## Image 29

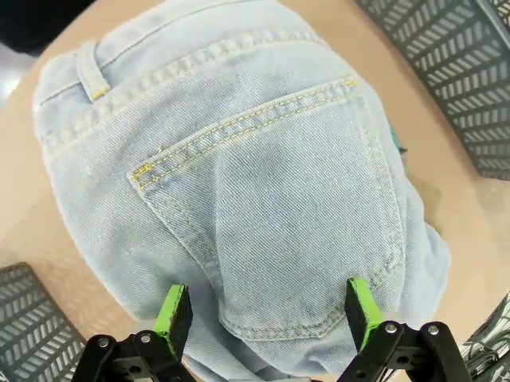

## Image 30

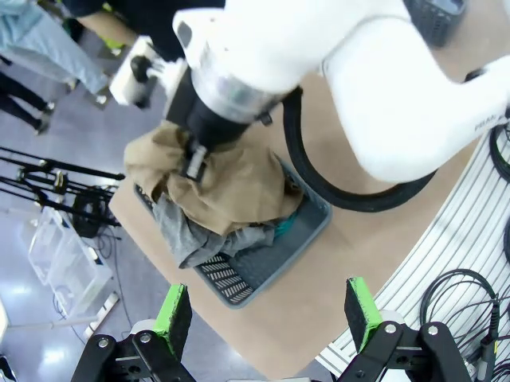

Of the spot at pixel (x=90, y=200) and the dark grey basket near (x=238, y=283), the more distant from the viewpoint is the spot at pixel (x=90, y=200).
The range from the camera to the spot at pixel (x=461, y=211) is 56.8cm.
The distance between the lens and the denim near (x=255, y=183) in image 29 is 12.9cm.
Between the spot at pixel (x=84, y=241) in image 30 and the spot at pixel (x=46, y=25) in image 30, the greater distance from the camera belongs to the spot at pixel (x=84, y=241) in image 30.
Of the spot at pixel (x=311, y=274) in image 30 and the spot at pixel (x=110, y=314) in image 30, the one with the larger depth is the spot at pixel (x=110, y=314) in image 30.
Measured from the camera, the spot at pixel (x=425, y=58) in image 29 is 21.0cm away.
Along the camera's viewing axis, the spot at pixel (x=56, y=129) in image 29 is 11.6cm out.
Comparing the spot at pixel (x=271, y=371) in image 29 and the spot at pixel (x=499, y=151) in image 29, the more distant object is the spot at pixel (x=499, y=151) in image 29.
